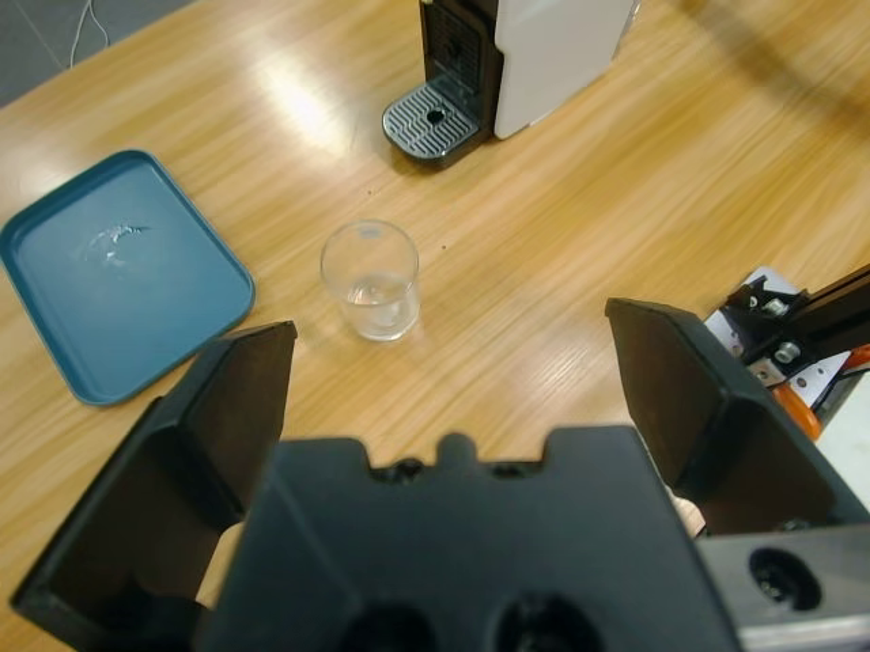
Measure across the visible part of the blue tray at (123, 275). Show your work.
Real span ≈ 17.2 cm
Opposite edges: (37, 329), (202, 219)
Span in pixels = sqrt((202 - 37)^2 + (329 - 219)^2) = 198 px
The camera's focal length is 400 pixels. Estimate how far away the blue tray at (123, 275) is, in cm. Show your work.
Distance from the camera = focal length * real span / span in pixels = 400 * 17.2 / 198 = 34.7 cm
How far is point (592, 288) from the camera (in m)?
0.384
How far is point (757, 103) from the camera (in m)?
0.463
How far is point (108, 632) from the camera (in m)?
0.054
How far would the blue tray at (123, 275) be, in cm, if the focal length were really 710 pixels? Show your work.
Distance from the camera = focal length * real span / span in pixels = 710 * 17.2 / 198 = 61.7 cm
